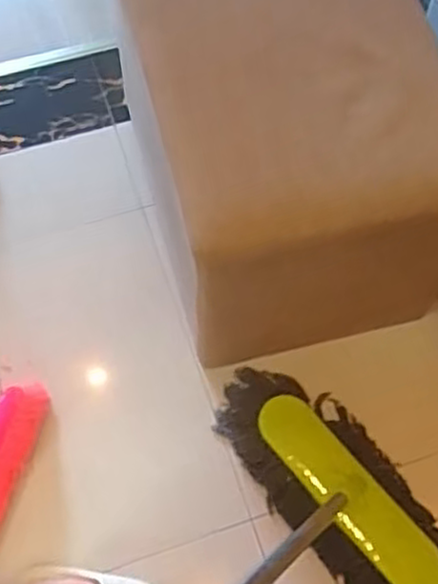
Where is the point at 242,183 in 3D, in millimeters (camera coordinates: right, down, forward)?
(32, -148, 996)

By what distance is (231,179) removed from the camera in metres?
1.000

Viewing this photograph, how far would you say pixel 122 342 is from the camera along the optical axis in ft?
4.238

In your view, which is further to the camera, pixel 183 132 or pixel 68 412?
pixel 68 412

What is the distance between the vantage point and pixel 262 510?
1.179 meters

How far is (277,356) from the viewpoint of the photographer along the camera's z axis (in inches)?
51.07

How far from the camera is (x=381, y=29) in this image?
3.253 feet

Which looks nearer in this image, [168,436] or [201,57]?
[201,57]

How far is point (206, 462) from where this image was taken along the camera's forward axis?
4.030ft

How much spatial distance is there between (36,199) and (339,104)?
67.8cm

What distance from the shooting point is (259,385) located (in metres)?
1.269

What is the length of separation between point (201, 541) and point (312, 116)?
2.251 feet

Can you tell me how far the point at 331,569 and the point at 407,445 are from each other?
25.2 centimetres

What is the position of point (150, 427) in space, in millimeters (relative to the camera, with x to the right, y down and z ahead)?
(-117, 230, 1252)

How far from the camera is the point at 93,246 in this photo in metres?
1.387

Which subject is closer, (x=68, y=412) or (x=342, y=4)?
(x=342, y=4)

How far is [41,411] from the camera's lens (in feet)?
3.981

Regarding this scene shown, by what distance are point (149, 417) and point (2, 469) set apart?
0.251 metres

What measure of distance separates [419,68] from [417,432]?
0.631m

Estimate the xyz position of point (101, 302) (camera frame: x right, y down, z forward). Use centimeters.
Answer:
(-21.4, 1.9, 133.3)

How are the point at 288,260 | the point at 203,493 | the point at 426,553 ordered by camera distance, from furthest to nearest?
1. the point at 203,493
2. the point at 426,553
3. the point at 288,260

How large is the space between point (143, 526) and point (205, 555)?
11.6 cm

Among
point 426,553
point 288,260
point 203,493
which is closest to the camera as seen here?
point 288,260
